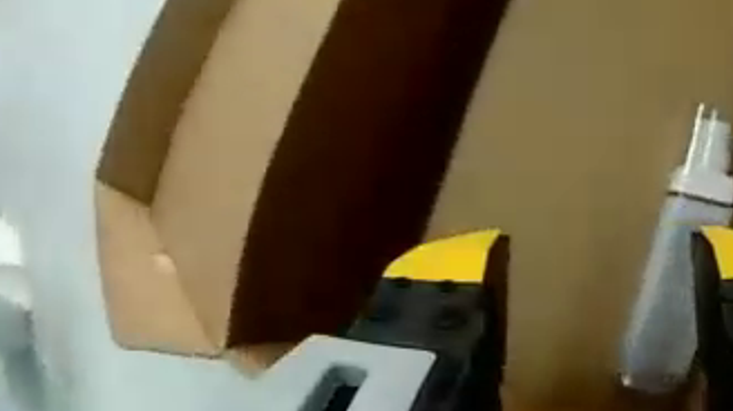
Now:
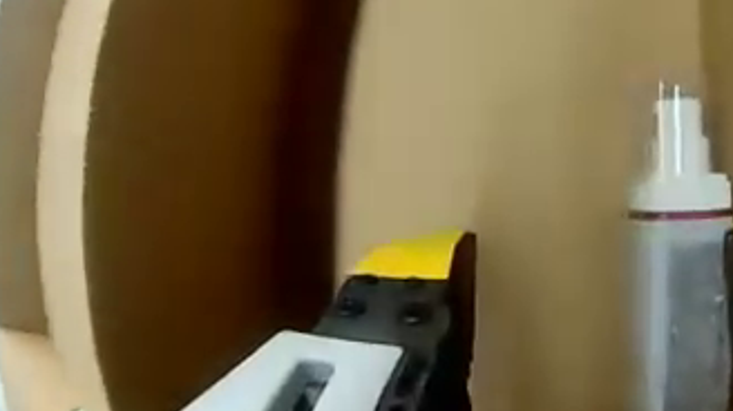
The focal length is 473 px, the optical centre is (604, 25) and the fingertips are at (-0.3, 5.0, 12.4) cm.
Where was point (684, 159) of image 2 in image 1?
[710, 162]
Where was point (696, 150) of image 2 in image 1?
[719, 157]
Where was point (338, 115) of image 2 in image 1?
[464, 108]
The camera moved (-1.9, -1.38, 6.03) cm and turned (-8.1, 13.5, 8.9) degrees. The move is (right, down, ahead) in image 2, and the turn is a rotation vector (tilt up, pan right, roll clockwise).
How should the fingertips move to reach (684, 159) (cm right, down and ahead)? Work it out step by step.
In image 1: (710, 162)
Lens distortion: small
Without the rotation = (710, 162) rotated by (8.1, -13.5, -8.9) degrees = (609, 81)
Disparity in y = 81 − 159 = -78 px
Pixels from centre = 81 − 25 = 56 px
Depth = (focal length × move down − pixels from centre × move ahead) ÷ disparity = (473 × (-1.38) − 56 × 6.03) ÷ (-78) = (-652.74 − 337.68) ÷ (-78) = -990.42 ÷ (-78) = 12.7 cm
Right of the camera = (x − centre x) × depth ÷ focal length = (684 − 604) × 12.7 ÷ 473 = 2.1 cm
Down from the camera = (y − centre y) × depth ÷ focal length = (159 − 25) × 12.7 ÷ 473 = 3.6 cm
Offset = (right, down, depth) − fingertips = (2.1, 3.6, 12.7) − (-0.3, 5.0, 12.4) = (2.4, -1.4, 0.3) cm
If I closed now, would that point be between the fingertips? maybe
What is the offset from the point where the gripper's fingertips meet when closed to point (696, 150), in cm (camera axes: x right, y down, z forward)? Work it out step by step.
In image 1: (719, 157)
Lens distortion: small
Without the rotation = (719, 157) rotated by (8.1, -13.5, -8.9) degrees = (617, 74)
Disparity in x = 617 − 696 = -79 px
Pixels from centre = 617 − 604 = 13 px
Depth = (focal length × move right − pixels from centre × move ahead) ÷ disparity = (473 × (-1.9) − 13 × 6.03) ÷ (-79) = (-898.7 − 78.39) ÷ (-79) = -977.09 ÷ (-79) = 12.4 cm
Right of the camera ≈ 2.5 cm
Down from the camera ≈ 3.4 cm
Offset = (right, down, depth) − fingertips = (2.5, 3.4, 12.4) − (-0.3, 5.0, 12.4) = (2.8, -1.6, 0.0) cm
If I closed now, would that point be between the fingertips? maybe
